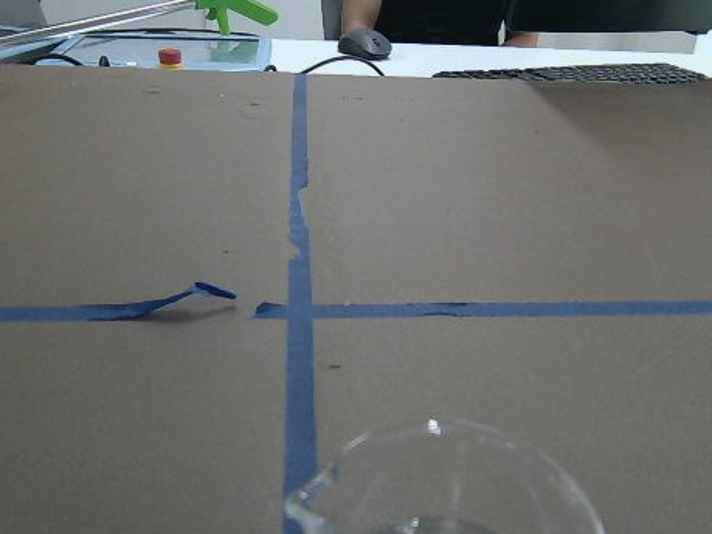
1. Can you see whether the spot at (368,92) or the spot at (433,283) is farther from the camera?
The spot at (368,92).
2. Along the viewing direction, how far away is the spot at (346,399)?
About 24.6 centimeters.
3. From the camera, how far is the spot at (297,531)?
About 19.7 centimeters.
